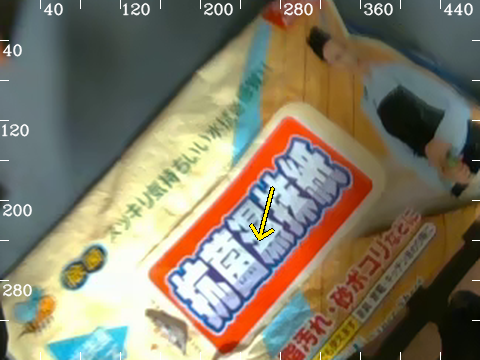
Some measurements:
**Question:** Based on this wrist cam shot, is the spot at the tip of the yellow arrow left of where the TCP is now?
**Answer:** nope

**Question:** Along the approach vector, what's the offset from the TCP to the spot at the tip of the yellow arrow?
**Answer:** approx. 7.7 cm

